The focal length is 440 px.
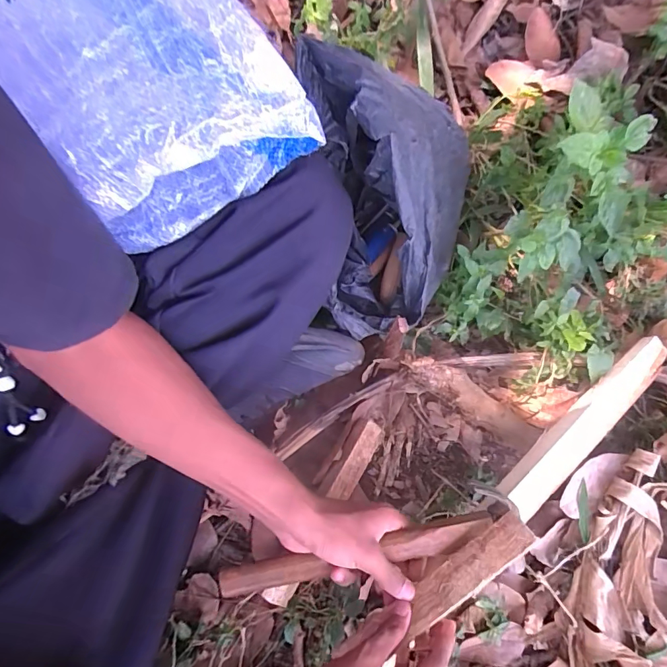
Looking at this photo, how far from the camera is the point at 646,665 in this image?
35.1 centimetres

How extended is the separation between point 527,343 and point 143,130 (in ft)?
1.42

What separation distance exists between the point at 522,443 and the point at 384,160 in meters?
0.33

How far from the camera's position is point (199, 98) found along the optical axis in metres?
0.28

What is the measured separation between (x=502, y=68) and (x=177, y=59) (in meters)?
0.49

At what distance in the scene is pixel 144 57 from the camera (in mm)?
287

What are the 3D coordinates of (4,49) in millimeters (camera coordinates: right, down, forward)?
(-193, -167, 319)

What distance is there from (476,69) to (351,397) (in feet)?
1.58

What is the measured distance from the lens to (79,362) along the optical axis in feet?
1.15

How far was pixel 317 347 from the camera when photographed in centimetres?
47.4

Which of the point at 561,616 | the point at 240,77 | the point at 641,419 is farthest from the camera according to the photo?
the point at 641,419

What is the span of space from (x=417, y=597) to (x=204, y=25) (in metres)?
0.43

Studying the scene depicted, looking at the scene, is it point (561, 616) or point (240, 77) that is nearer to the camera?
point (240, 77)

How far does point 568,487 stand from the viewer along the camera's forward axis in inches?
16.73

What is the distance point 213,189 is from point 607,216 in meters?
0.32

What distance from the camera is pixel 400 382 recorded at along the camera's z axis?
0.52m

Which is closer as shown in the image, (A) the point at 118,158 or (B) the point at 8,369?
(A) the point at 118,158

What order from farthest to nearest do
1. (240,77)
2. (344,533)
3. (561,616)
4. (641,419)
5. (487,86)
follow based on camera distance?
(487,86) > (641,419) > (561,616) > (344,533) > (240,77)

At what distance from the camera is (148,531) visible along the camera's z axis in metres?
0.40

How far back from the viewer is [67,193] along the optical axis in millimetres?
307

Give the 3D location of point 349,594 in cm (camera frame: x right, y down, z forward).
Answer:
(1.9, 27.8, 43.6)

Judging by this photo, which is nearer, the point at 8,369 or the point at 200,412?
the point at 200,412

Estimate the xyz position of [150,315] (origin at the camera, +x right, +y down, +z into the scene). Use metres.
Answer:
(-0.146, -0.011, 0.397)
